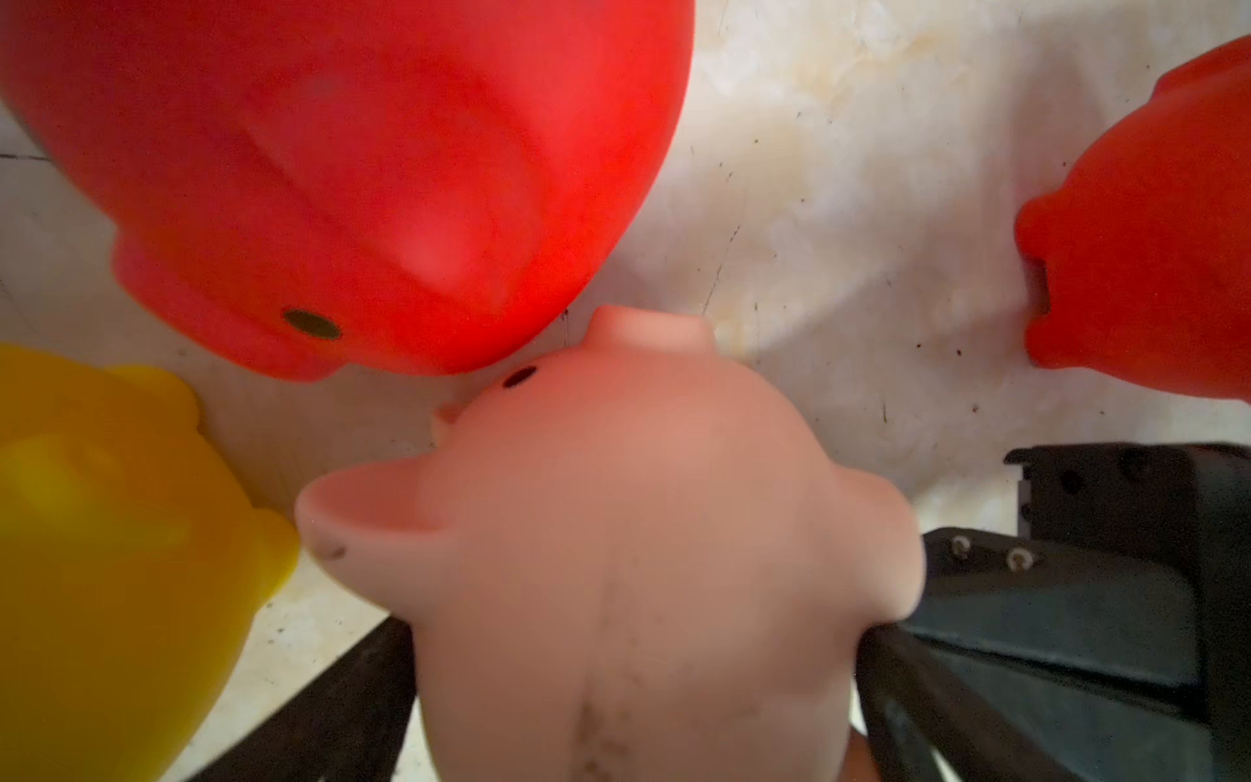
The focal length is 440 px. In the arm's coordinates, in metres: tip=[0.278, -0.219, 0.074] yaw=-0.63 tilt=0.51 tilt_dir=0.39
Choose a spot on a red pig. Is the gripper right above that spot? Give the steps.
Red pig: pixel (371, 177)
Going straight down, the gripper lands at: (631, 635)
Error right in the image ≈ -0.041 m
Error up in the image ≈ 0.077 m
Image right, in the arm's axes = (cos(yaw), sin(yaw)) = (cos(-0.63), sin(-0.63)) = (0.808, -0.589)
Image up, in the arm's axes = (-sin(yaw), cos(yaw)) = (0.589, 0.808)
Move = error right · image right + error up · image up = -0.041 · (0.808, -0.589) + 0.077 · (0.589, 0.808) = (0.012, 0.086) m
Goal = tip + move = (0.278, -0.219) + (0.012, 0.086) = (0.290, -0.133) m
Length of the move = √(0.012² + 0.086²) = 0.087 m
Lined up (within 0.02 m)? 0.087 ≥ 0.02, so no
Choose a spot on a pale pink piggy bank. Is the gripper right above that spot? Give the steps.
Pale pink piggy bank: pixel (636, 565)
Going straight down, the gripper lands at: (631, 635)
Error right in the image ≈ -0.005 m
Error up in the image ≈ 0.024 m
Image right, in the arm's axes = (cos(yaw), sin(yaw)) = (cos(-0.63), sin(-0.63)) = (0.808, -0.589)
Image up, in the arm's axes = (-sin(yaw), cos(yaw)) = (0.589, 0.808)
Move = error right · image right + error up · image up = -0.005 · (0.808, -0.589) + 0.024 · (0.589, 0.808) = (0.010, 0.022) m
Goal = tip + move = (0.278, -0.219) + (0.010, 0.022) = (0.288, -0.197) m
Length of the move = √(0.010² + 0.022²) = 0.024 m
Lined up (within 0.02 m)? 0.024 ≥ 0.02, so no
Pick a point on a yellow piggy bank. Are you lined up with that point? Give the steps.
Yellow piggy bank: pixel (145, 558)
Going straight down, the gripper lands at: (631, 635)
Error right in the image ≈ -0.085 m
Error up in the image ≈ 0.025 m
Image right, in the arm's axes = (cos(yaw), sin(yaw)) = (cos(-0.63), sin(-0.63)) = (0.808, -0.589)
Image up, in the arm's axes = (-sin(yaw), cos(yaw)) = (0.589, 0.808)
Move = error right · image right + error up · image up = -0.085 · (0.808, -0.589) + 0.025 · (0.589, 0.808) = (-0.054, 0.070) m
Goal = tip + move = (0.278, -0.219) + (-0.054, 0.070) = (0.224, -0.149) m
Length of the move = √((-0.054)² + 0.070²) = 0.088 m
Lined up (within 0.02 m)? 0.088 ≥ 0.02, so no
